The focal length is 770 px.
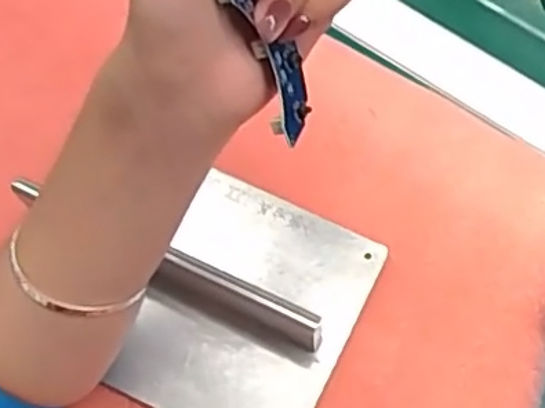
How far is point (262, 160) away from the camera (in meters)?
0.492

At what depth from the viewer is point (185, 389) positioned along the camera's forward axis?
0.427 m

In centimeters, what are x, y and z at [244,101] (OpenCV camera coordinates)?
(-0.9, -3.6, 28.2)

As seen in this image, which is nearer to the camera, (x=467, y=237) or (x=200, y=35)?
(x=200, y=35)

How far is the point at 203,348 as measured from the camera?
1.424ft

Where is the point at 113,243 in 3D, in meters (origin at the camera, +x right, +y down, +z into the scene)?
(-0.065, 0.017, 0.325)

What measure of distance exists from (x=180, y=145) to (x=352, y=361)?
0.201 metres

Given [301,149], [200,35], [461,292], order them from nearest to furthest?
1. [200,35]
2. [461,292]
3. [301,149]

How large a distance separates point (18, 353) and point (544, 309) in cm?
28.5

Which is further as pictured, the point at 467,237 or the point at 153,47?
the point at 467,237

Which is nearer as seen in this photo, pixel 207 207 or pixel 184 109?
pixel 184 109

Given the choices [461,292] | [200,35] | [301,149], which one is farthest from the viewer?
[301,149]

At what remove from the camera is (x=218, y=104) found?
279mm

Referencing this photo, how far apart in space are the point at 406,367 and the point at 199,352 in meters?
0.119

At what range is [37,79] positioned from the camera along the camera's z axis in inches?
20.26

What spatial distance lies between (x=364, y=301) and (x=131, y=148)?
201 mm

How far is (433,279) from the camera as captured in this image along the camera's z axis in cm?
45.6

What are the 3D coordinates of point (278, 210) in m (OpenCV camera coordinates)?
(0.004, 0.004, 0.464)

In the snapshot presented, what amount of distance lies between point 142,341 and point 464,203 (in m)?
0.209

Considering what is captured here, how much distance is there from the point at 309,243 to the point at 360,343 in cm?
6.6

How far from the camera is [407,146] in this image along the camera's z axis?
492 millimetres

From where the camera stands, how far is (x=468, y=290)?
1.477ft

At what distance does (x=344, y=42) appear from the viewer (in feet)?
1.662
